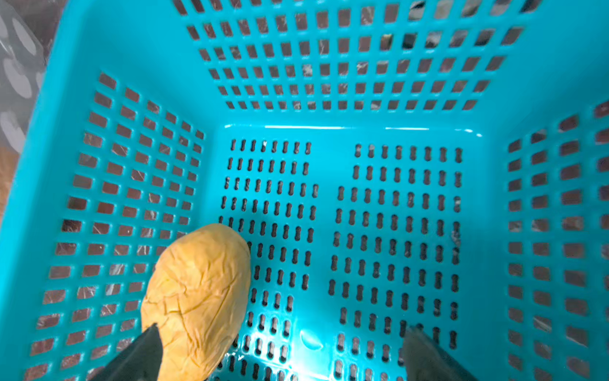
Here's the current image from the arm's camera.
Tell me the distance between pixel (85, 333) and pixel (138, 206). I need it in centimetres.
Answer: 6.8 cm.
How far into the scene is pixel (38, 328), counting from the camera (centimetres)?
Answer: 10.0 cm.
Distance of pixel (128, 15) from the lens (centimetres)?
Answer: 12.6 cm.
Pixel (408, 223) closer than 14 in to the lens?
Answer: Yes.
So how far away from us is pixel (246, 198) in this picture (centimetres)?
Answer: 19.0 cm.
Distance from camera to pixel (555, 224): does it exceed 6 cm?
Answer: Yes.
